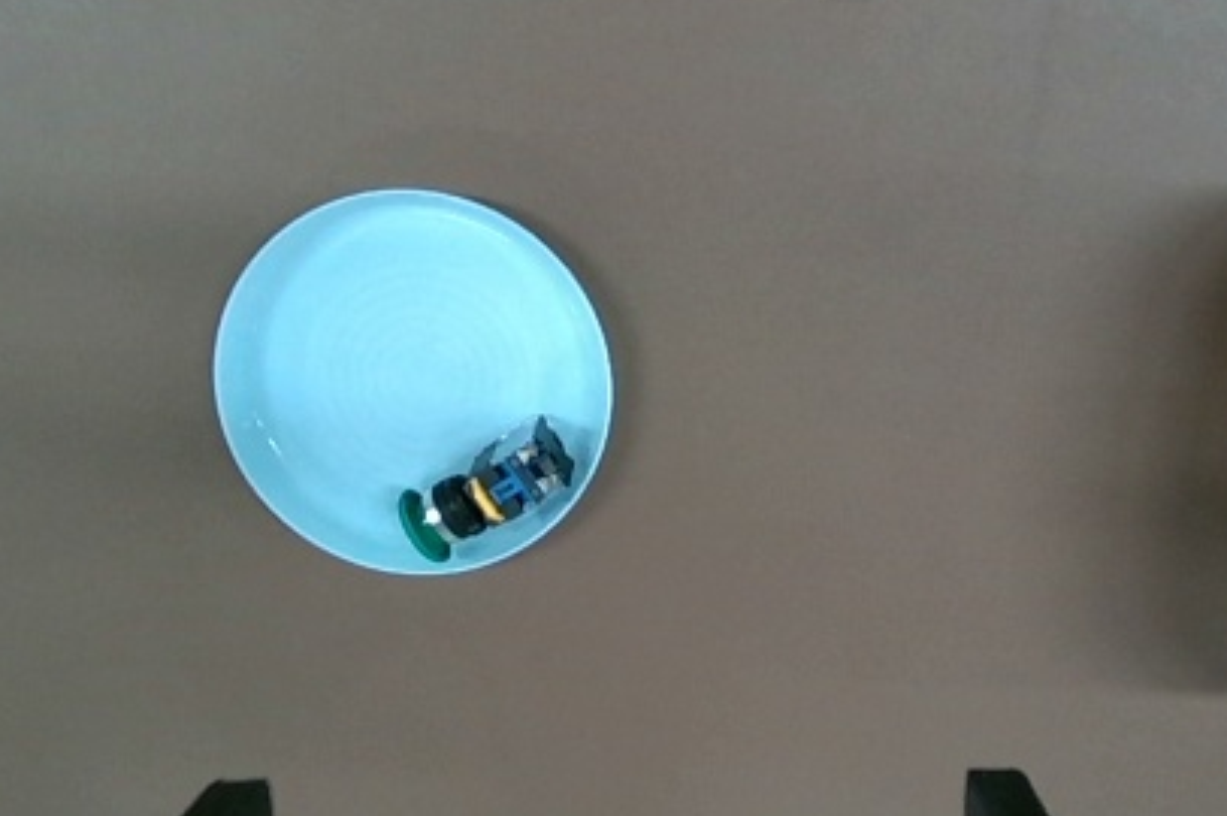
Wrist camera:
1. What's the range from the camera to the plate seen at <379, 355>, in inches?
22.2 inches.
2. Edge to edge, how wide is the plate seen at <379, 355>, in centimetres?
18.7 centimetres.
